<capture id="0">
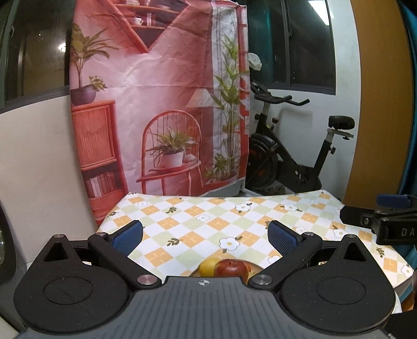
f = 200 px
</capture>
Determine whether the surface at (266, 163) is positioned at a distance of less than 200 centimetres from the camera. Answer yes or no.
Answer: Yes
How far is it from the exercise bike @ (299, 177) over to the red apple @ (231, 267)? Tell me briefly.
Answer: Approximately 120.9 centimetres.
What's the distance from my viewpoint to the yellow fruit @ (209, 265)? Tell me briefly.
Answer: 36.6 centimetres or so.
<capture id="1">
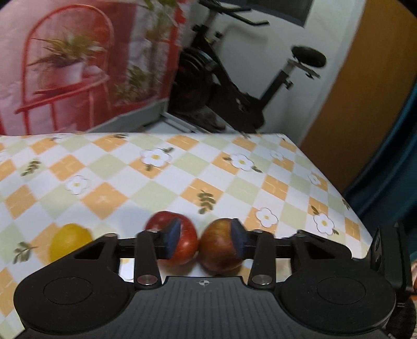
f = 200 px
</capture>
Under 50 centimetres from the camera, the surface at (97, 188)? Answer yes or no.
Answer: Yes
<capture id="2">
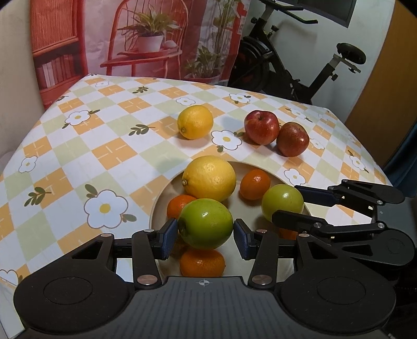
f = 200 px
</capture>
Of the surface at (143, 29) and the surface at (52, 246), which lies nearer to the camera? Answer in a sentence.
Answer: The closer one is the surface at (52, 246).
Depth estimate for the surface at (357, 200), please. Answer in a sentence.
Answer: I'd say 15.9 centimetres.
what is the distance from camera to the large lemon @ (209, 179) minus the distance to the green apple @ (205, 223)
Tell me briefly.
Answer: 6.5 centimetres more distance.
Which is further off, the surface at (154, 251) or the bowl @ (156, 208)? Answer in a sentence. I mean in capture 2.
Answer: The bowl @ (156, 208) lies farther out.
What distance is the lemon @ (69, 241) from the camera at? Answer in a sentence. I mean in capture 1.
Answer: The camera is 15.9 centimetres from the lemon @ (69, 241).
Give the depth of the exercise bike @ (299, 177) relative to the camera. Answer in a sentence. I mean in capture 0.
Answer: The camera is 132.0 centimetres from the exercise bike @ (299, 177).
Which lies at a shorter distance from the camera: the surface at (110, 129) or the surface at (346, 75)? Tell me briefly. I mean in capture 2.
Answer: Should be the surface at (110, 129).
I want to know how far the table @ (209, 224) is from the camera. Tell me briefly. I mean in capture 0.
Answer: Around 59.3 centimetres.
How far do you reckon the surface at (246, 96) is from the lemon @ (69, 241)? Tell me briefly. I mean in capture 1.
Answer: Close to 108.2 centimetres.
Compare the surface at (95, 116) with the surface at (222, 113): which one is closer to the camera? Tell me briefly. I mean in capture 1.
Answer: The surface at (95, 116), I think.
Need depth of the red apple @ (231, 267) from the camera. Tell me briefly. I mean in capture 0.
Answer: Maybe 31.6 centimetres.
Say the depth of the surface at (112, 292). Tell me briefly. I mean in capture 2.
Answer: Depth: 5.0 centimetres.
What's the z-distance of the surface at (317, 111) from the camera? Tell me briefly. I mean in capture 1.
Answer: Roughly 114.5 centimetres from the viewpoint.
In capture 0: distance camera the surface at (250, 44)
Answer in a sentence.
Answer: I'd estimate 178.5 centimetres.
